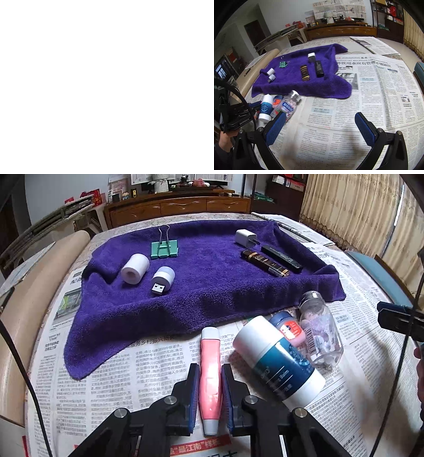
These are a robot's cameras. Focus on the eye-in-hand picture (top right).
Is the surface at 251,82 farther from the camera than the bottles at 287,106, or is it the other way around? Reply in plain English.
The surface at 251,82.

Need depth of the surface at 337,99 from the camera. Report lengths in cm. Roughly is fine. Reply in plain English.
The camera is 18 cm from the surface at 337,99.

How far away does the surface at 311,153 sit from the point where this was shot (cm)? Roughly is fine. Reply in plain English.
Estimated at 12 cm.

